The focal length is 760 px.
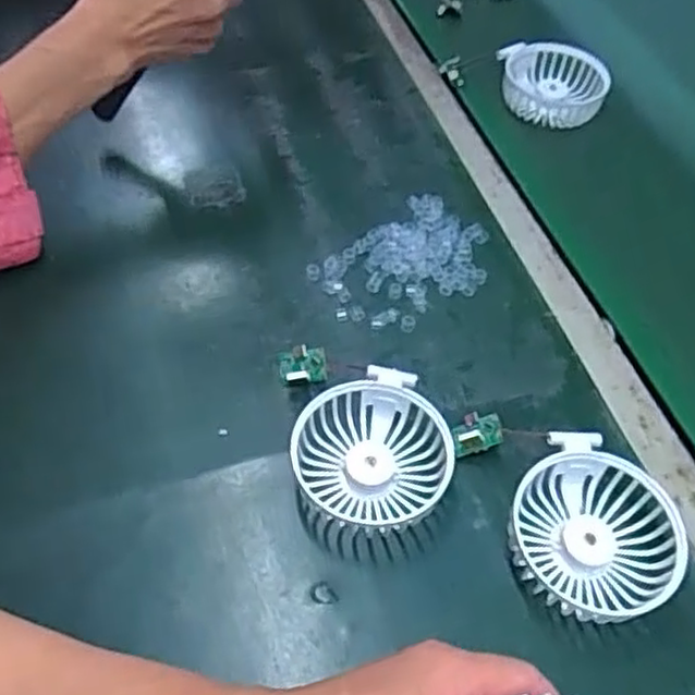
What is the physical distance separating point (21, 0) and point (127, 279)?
1.386 feet

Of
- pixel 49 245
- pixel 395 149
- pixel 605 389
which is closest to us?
pixel 605 389

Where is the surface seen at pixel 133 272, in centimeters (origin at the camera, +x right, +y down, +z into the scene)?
(-15.4, -5.4, 55.0)

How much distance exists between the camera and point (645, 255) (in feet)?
2.548

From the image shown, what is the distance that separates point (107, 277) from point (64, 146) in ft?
0.457

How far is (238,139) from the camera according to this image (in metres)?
0.624

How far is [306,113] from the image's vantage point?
2.114 feet

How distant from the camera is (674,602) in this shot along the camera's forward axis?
1.299ft

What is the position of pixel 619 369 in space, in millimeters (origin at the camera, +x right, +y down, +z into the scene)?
(179, 15, 506)

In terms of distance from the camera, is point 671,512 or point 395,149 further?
point 395,149

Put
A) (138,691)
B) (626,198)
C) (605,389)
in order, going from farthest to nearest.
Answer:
(626,198)
(605,389)
(138,691)

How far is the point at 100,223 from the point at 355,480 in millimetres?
291

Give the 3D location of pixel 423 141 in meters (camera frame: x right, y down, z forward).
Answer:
(0.063, -0.172, 0.639)

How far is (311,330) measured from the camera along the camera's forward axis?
1.690 feet

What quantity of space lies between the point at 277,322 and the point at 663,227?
1.485ft

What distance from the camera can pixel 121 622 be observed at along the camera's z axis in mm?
395

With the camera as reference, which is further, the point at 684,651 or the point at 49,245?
the point at 49,245

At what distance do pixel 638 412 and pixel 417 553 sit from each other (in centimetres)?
17.5

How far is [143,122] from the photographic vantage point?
0.636m

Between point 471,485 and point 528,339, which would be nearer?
point 471,485

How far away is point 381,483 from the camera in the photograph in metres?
0.437

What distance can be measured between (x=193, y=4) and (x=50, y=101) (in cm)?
11.6

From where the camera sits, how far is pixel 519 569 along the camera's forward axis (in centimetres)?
41.7
